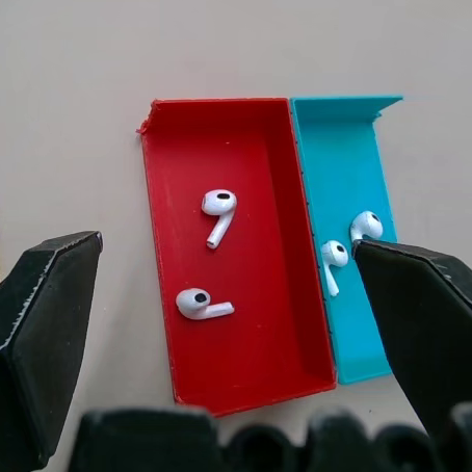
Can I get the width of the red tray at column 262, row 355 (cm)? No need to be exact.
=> about 8 cm
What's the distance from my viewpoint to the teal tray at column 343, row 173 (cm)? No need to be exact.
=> about 24 cm
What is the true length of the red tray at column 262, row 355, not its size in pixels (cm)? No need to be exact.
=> about 14 cm
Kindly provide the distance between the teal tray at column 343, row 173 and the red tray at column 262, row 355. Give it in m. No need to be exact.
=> about 0.11 m
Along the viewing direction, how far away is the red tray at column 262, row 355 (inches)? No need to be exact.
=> about 8 in
